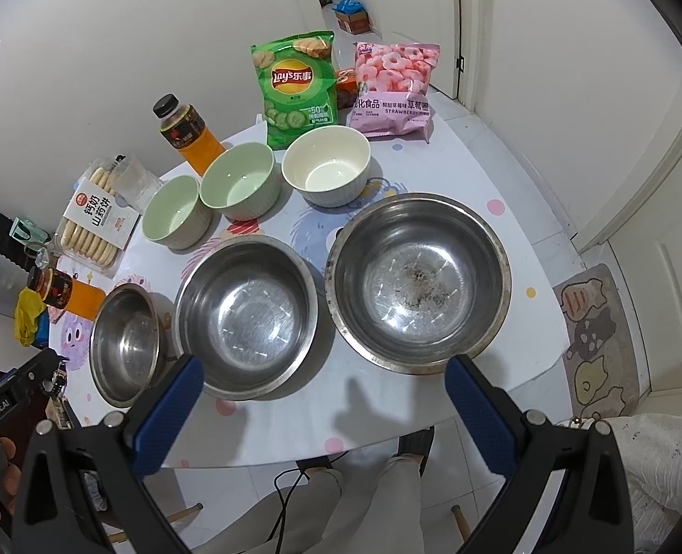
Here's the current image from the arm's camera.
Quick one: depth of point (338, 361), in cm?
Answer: 27.6 cm
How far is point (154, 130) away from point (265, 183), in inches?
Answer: 36.0 in
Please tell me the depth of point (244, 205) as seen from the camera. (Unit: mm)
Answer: 327 mm
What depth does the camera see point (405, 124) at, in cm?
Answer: 30.8 cm
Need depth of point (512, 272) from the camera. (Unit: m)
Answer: 0.257 m
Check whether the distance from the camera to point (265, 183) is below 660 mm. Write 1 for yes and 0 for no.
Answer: 1
